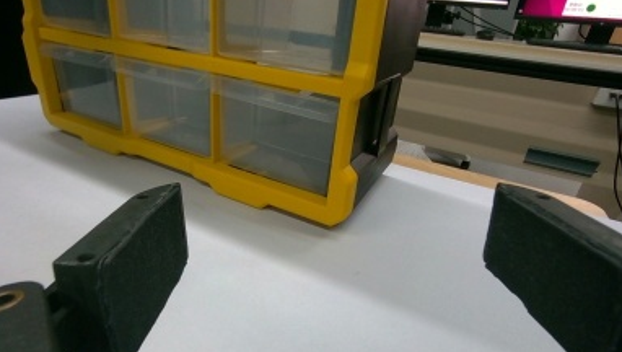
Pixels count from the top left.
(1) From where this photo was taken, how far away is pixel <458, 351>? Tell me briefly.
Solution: It's roughly 19.4 cm from the lens.
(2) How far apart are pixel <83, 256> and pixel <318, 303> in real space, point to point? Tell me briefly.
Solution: Estimated: 17.2 cm.
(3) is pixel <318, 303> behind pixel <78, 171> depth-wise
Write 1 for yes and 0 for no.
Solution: 0
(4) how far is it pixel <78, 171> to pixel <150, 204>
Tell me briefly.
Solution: It comes to 32.1 cm.
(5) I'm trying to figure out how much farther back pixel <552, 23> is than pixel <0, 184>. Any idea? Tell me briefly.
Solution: It's 110.0 cm deeper.
